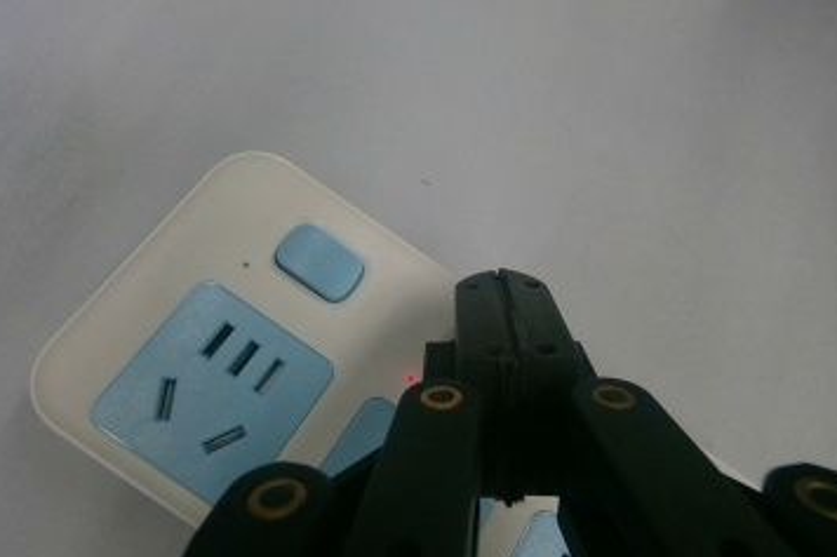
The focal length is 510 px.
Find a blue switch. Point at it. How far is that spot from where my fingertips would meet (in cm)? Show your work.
Where the fingertips would meet: at (492, 316), depth: about 11.4 cm
Blue switch: at (318, 259), depth: about 11.1 cm
Forward = object depth - fingertip depth = 11.1 - 11.4 = -0.3 cm
Right of the fingertips: about -3.8 cm
Down from the fingertips: about -1.2 cm
Distance = sqrt(forward^2 + right^2 + down^2) = sqrt((-0.3)^2 + (-3.8)^2 + (-1.2)^2) = 4.0 cm
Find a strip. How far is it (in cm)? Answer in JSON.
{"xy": [172, 363], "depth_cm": 10.2}
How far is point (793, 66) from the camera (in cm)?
19.2
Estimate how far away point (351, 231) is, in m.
0.116
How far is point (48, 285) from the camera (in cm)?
12.8
